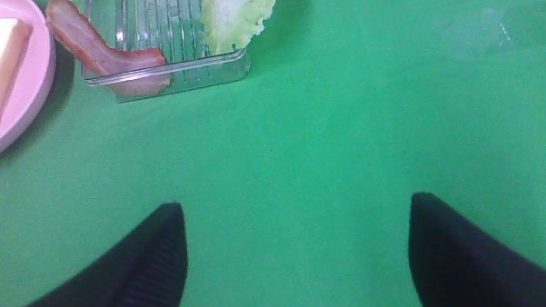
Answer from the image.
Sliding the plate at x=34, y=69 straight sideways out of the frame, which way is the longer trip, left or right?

Right

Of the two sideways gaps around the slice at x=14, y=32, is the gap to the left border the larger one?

No

